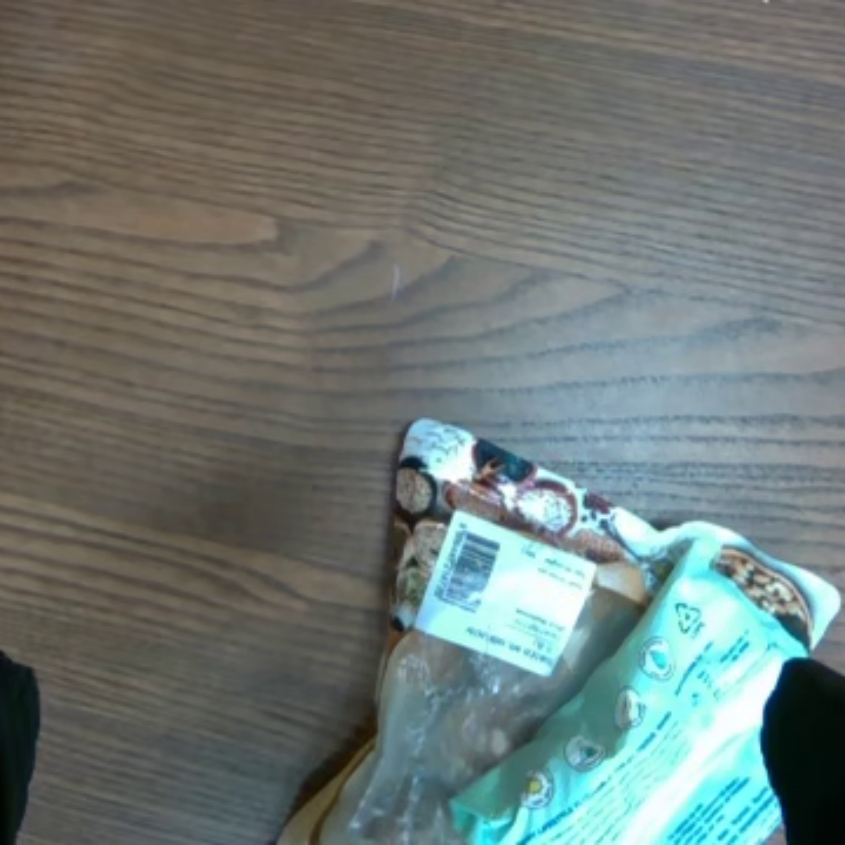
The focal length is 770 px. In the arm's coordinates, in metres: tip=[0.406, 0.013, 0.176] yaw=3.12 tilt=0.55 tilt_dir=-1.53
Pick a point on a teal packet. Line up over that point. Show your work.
Teal packet: pixel (634, 771)
Going straight down, the gripper lands at: (406, 574)
Gap right in the image ≈ 0.067 m
Gap up in the image ≈ -0.055 m
Image right, in the arm's axes = (cos(yaw), sin(yaw)) = (cos(3.12), sin(3.12)) = (-1.000, 0.022)
Image up, in the arm's axes = (-sin(yaw), cos(yaw)) = (-0.022, -1.000)
Move = gap right · image right + gap up · image up = 0.067 · (-1.000, 0.022) + (-0.055) · (-0.022, -1.000) = (-0.066, 0.056) m
New position = tip + move = (0.406, 0.013) + (-0.066, 0.056) = (0.340, 0.069) m
Distance to move = √((-0.066)² + 0.056²) = 0.087 m
Lined up to begin with (within 0.02 m)? 0.087 ≥ 0.02, so no
